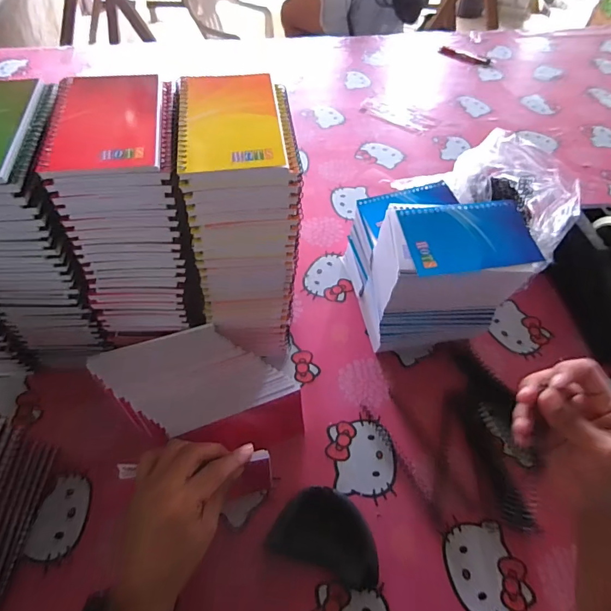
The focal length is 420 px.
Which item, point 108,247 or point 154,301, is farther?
point 154,301

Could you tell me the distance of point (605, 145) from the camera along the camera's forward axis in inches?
31.99

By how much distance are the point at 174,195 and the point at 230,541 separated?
33.1 cm

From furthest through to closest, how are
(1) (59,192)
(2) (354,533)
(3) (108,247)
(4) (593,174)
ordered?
(4) (593,174) > (2) (354,533) > (3) (108,247) > (1) (59,192)

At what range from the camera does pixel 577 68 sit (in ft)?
3.235

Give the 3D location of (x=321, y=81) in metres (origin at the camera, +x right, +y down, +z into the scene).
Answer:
(0.036, -0.507, 0.922)

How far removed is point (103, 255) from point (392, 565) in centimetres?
39.9

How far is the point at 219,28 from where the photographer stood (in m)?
2.068

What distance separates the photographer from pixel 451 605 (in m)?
0.404

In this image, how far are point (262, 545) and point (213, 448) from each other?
0.122m

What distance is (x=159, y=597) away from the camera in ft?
1.066

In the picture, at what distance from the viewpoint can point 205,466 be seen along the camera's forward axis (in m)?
0.364

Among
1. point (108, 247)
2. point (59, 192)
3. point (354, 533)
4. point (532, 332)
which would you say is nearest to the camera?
point (59, 192)

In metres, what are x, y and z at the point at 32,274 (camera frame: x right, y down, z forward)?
(-0.246, -0.029, 0.378)

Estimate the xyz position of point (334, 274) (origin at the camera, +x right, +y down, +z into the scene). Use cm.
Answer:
(4.2, -4.7, 60.9)

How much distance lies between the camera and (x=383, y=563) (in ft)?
1.384

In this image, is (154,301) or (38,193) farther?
(154,301)

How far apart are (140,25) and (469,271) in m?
2.001

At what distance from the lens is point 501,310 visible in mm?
578

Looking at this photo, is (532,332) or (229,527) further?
(532,332)

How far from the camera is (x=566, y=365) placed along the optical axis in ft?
1.077

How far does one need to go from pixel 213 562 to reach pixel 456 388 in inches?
12.64

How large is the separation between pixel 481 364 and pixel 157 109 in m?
0.459
